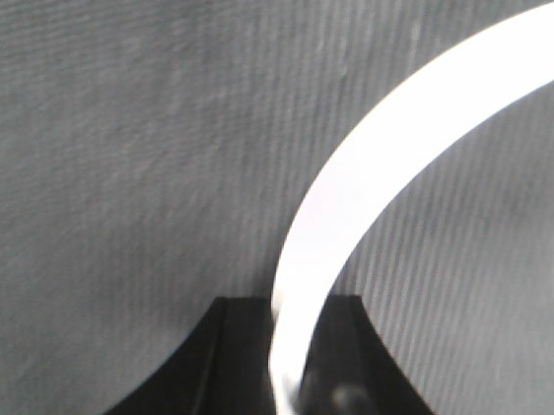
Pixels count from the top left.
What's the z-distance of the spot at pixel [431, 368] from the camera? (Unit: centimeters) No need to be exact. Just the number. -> 13
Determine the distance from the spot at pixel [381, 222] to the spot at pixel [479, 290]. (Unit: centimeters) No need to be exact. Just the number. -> 3
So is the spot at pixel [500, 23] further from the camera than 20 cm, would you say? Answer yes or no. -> no
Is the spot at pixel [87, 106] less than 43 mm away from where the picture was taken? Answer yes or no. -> no
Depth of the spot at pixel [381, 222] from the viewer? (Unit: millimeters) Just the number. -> 115
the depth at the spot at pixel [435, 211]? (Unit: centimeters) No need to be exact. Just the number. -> 11
